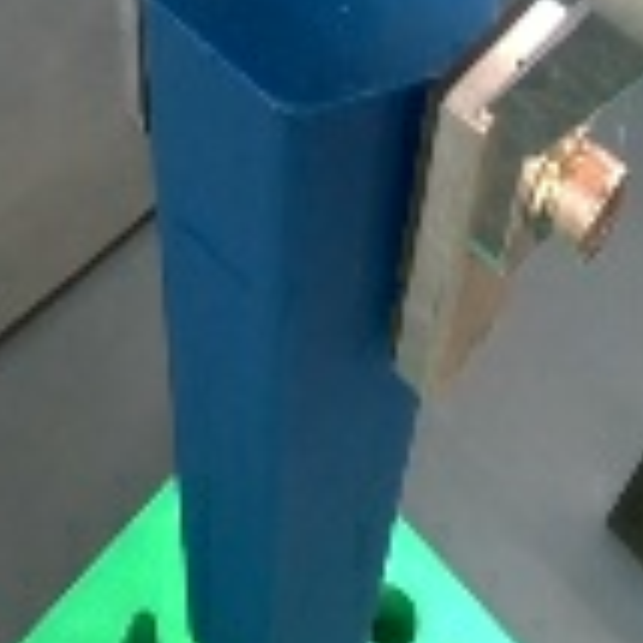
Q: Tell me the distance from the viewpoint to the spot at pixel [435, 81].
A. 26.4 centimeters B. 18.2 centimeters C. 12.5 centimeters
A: C.
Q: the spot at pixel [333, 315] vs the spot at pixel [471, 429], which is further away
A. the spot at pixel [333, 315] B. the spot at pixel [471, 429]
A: B.
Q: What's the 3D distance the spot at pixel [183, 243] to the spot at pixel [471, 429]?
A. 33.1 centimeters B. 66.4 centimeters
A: A.
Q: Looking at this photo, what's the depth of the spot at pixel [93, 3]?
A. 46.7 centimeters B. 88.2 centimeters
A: A.
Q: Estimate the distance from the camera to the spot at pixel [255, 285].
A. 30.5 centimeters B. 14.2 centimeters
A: B.
